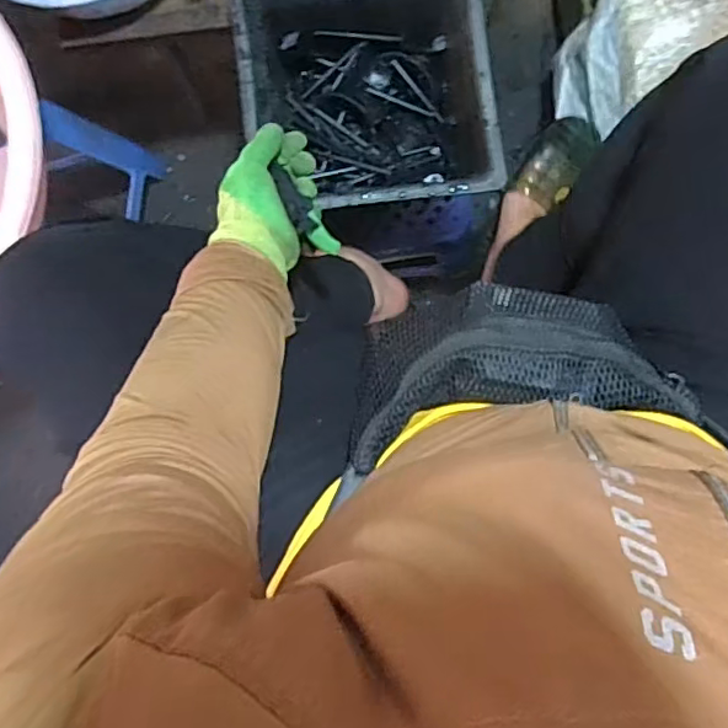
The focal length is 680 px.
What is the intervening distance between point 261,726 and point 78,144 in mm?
920

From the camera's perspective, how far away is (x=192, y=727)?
0.444 ft

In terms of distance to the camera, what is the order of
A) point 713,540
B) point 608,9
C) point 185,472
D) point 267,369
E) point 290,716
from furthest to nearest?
point 608,9 → point 267,369 → point 185,472 → point 713,540 → point 290,716

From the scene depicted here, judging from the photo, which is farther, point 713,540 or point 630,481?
point 630,481

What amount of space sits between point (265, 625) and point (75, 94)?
1.22 metres

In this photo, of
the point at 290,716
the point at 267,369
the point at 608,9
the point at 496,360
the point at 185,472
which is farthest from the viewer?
the point at 608,9

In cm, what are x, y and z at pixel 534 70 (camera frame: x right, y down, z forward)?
(29.9, -51.5, 113.7)

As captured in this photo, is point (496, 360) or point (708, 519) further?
point (496, 360)

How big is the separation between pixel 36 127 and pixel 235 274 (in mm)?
266

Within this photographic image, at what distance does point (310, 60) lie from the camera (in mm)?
745

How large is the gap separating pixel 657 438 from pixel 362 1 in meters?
0.56

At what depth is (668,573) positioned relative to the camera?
7.61 inches

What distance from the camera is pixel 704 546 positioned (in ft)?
0.67

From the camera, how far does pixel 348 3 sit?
68.4 centimetres

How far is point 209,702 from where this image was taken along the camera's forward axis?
0.460 feet

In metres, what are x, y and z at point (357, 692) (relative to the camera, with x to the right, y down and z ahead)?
(-0.001, 0.071, 0.162)

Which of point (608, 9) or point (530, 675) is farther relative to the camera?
point (608, 9)

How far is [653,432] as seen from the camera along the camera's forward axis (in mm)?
361

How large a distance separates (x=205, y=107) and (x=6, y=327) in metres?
0.70

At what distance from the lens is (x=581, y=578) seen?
18.5 centimetres

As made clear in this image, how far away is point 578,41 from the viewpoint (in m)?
0.90

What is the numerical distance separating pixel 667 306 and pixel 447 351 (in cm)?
18.8

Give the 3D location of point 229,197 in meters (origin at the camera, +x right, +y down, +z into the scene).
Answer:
(-0.105, -0.132, 0.524)
